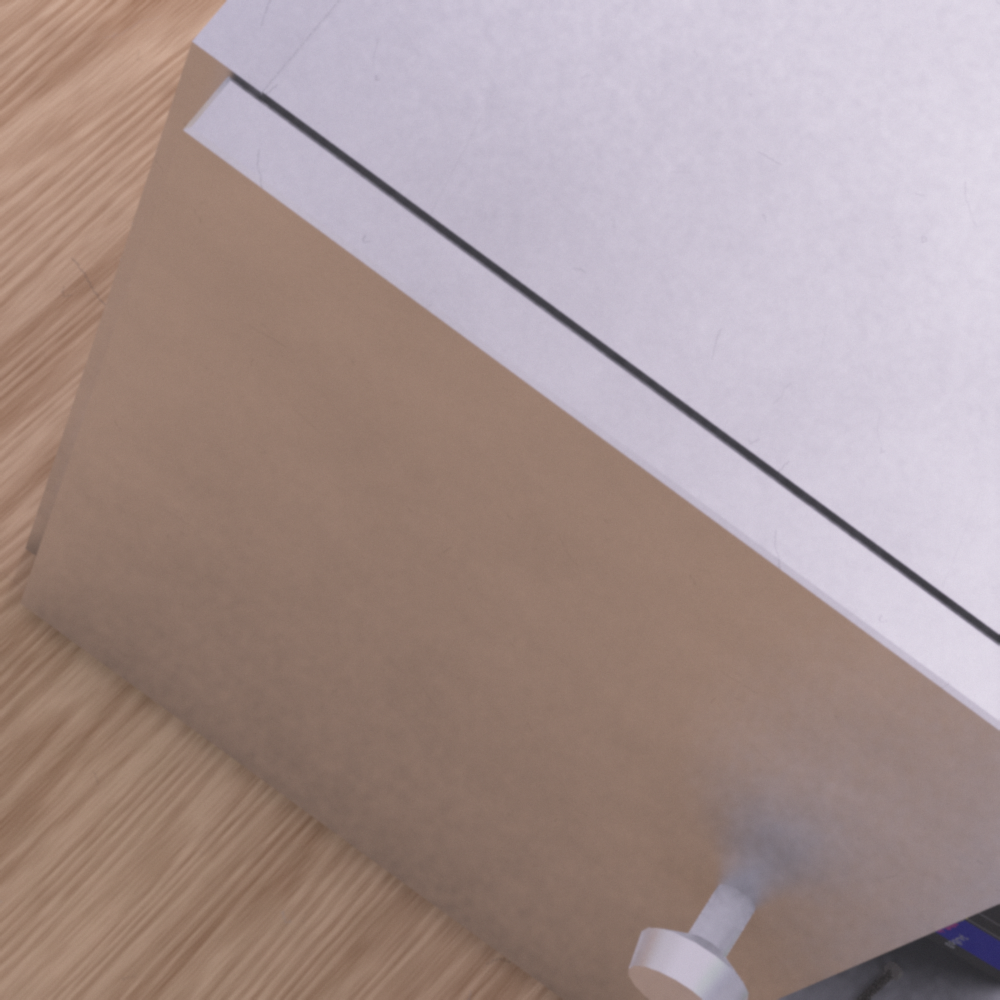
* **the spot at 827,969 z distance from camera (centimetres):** 62.8
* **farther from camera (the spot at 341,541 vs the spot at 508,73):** spot at 341,541
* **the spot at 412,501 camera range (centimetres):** 55.4
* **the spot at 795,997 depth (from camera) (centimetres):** 76.4
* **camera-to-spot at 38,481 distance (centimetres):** 77.1
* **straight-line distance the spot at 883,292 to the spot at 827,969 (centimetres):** 18.8
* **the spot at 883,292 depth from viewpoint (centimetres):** 51.0
